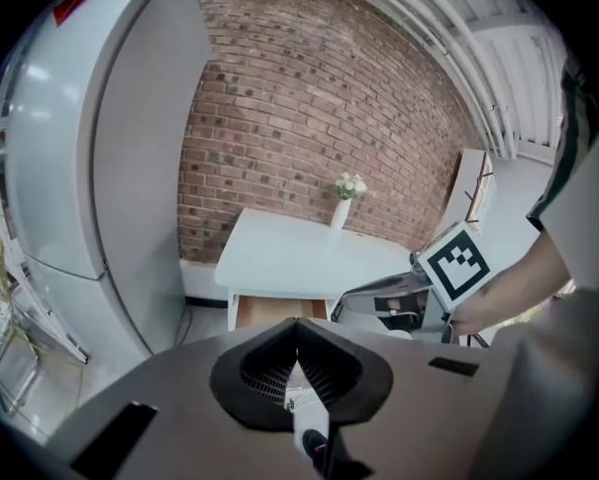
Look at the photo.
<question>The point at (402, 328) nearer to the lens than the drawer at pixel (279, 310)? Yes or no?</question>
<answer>yes</answer>
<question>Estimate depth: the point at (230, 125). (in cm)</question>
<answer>59.1</answer>
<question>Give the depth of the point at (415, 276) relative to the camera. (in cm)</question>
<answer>14.8</answer>
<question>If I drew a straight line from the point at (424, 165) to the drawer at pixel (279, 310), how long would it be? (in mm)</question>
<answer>1489</answer>
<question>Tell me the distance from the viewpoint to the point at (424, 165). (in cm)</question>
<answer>96.2</answer>
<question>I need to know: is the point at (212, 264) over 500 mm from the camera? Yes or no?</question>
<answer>yes</answer>
